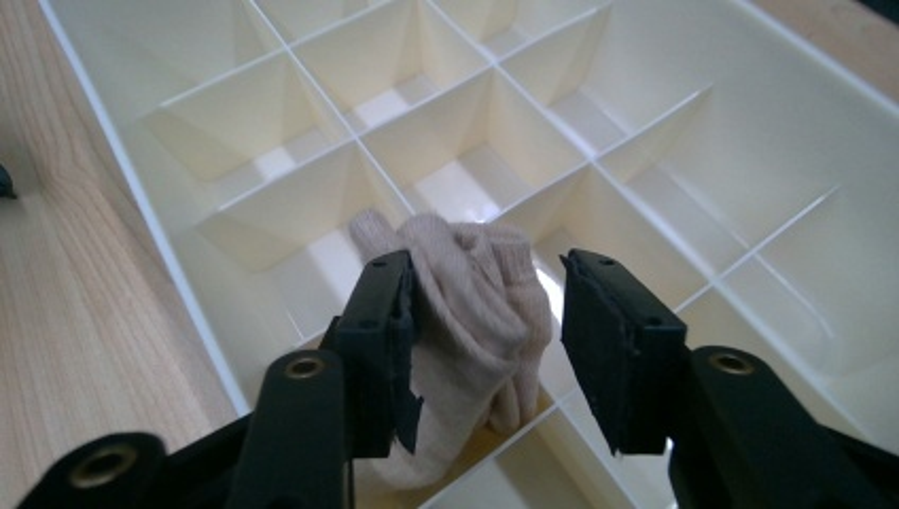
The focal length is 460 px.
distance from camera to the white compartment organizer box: 18.6 cm
